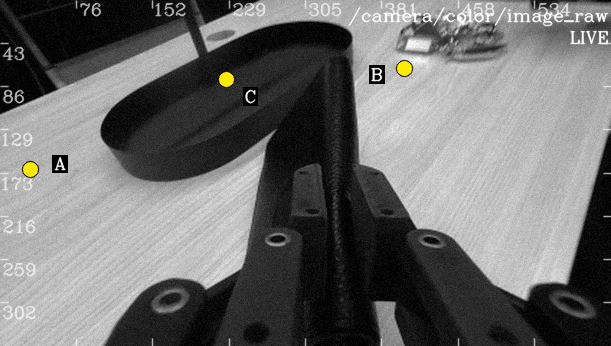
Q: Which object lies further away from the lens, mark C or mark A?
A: Mark C.
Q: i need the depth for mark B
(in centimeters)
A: 34.9 cm.
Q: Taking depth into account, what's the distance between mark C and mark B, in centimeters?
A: 21.2 cm.
